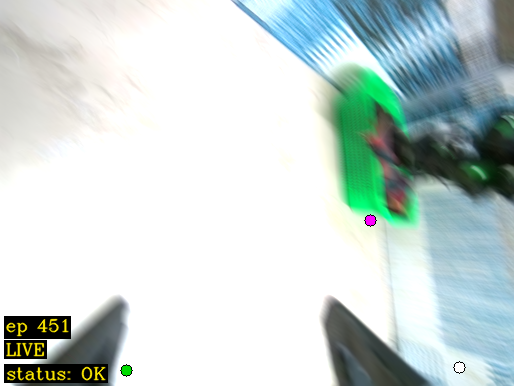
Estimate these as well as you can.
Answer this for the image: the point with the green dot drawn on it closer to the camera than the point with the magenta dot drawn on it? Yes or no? Yes.
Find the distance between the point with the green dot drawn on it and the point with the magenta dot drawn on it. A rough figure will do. My estimate is 728 mm.
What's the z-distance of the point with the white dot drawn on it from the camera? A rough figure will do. That's 674 mm.
